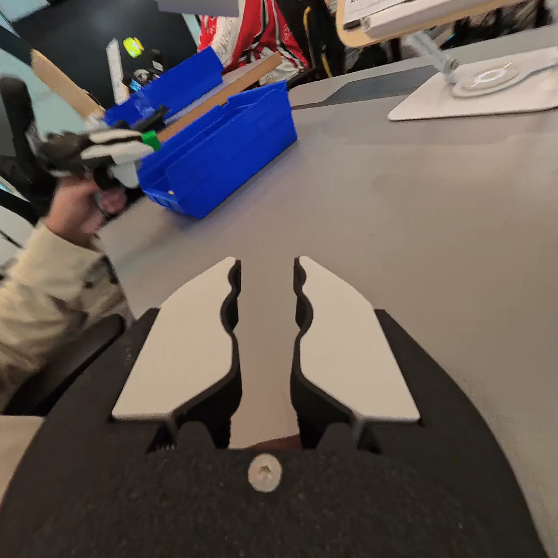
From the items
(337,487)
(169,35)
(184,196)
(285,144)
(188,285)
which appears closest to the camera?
(337,487)

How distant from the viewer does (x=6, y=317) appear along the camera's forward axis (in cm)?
39.4

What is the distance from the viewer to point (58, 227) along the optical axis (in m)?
0.417

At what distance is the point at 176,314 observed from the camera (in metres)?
0.089

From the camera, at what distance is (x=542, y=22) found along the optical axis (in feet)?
5.951

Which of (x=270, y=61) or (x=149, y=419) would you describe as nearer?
(x=149, y=419)

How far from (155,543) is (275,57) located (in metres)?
1.107

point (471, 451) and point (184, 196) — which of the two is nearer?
point (471, 451)

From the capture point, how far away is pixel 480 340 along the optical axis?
0.183 metres

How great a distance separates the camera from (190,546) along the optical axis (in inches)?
1.59

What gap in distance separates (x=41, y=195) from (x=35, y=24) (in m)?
2.885

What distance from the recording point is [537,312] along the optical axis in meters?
0.182

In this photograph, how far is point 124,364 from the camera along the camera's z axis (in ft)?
0.235

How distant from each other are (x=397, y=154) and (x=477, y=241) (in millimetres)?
198

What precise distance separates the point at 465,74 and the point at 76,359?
74.1 centimetres

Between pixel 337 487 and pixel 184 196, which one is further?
pixel 184 196

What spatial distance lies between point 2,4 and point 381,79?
17.245 feet

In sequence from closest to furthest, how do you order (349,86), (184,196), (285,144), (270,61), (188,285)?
(188,285) < (184,196) < (285,144) < (349,86) < (270,61)

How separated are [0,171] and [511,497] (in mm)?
1869

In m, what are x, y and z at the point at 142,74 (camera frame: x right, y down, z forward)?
(-0.764, -1.136, 1.520)

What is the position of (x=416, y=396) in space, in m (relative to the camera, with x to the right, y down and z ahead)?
(0.032, 0.028, 0.068)

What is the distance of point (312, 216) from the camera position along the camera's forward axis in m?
0.358

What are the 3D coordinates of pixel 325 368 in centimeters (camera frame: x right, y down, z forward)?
(1.2, 2.4, 7.3)
